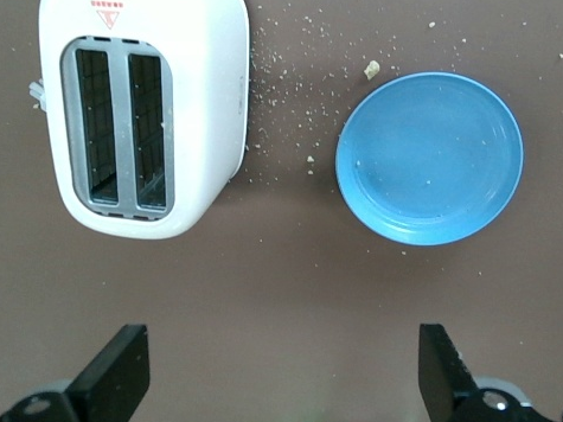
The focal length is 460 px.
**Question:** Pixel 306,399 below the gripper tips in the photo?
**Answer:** Yes.

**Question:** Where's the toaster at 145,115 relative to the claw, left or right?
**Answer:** Left.

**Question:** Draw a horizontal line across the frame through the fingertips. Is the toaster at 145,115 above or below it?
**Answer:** Above.

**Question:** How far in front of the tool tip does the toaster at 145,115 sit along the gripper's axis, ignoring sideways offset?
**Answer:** 0.225 meters.

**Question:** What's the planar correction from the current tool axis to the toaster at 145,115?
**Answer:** Left by 0.131 meters / up by 0.080 meters.

